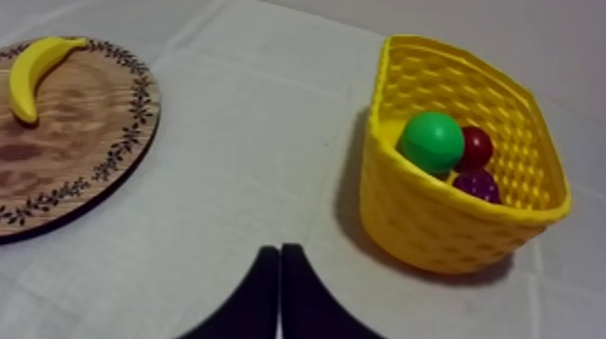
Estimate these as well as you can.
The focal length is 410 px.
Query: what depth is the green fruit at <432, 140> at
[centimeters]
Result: 36.6 centimeters.
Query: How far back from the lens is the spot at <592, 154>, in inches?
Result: 20.6 inches.
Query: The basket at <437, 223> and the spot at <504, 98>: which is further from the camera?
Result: The spot at <504, 98>.
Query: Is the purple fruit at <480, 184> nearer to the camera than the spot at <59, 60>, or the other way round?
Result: The purple fruit at <480, 184>.
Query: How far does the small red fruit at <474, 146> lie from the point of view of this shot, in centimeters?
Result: 39.3 centimeters.
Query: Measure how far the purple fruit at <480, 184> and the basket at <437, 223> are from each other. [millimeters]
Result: 109 millimeters.
